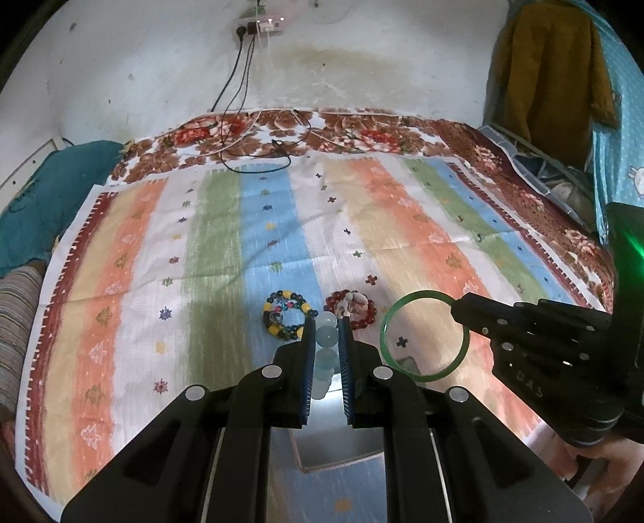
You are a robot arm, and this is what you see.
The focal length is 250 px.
What's the depth to the spot at (523, 188)?
a) 774 millimeters b) 223 millimeters c) 416 millimeters
a
How far into the scene is the spot at (401, 213), counting from the camera?
a) 173 millimeters b) 303 millimeters c) 530 millimeters d) 99 millimeters
c
If I'm looking through this camera, how far away is the spot at (473, 120)?
a) 3567 millimeters b) 522 millimeters c) 1879 millimeters d) 990 millimeters
d
the depth at the spot at (459, 168)?
a) 797 millimeters b) 436 millimeters
a
Judging from the image, how far is the spot at (459, 168) from the spot at (364, 173)?
a) 448 millimeters b) 942 millimeters c) 213 millimeters
a
